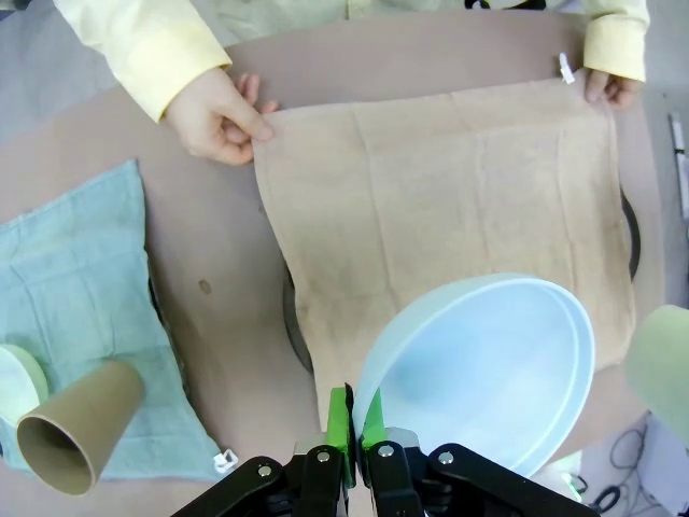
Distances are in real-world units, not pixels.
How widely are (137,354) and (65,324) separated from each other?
0.287ft

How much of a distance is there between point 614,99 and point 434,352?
442 mm

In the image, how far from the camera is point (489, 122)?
0.389 metres

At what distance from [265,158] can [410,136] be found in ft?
0.479

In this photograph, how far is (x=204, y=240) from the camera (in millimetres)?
368

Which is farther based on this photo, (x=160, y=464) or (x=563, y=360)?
(x=160, y=464)

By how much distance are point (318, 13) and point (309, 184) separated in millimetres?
190

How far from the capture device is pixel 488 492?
0.091 m

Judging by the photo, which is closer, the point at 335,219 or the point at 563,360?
the point at 563,360

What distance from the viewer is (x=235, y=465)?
418mm

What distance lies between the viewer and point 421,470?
0.359 feet

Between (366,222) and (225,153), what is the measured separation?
15.1 cm

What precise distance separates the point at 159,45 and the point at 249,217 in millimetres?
182

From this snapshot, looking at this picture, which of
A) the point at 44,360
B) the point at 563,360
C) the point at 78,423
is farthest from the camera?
the point at 44,360

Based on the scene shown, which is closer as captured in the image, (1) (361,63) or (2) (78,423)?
(2) (78,423)

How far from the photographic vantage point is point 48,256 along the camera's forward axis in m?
0.325

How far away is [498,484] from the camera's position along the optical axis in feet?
0.305

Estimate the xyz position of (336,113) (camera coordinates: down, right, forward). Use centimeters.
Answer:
(-15.1, -0.3, 36.6)

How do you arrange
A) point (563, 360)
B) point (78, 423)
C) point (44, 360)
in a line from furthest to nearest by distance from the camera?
point (44, 360), point (78, 423), point (563, 360)

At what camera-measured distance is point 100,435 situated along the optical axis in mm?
268

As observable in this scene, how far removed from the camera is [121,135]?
1.094ft

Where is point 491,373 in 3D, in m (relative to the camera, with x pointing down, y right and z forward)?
(0.053, 0.076, 0.181)

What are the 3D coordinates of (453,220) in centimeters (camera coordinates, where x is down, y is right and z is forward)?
(-4.9, 12.2, 40.1)
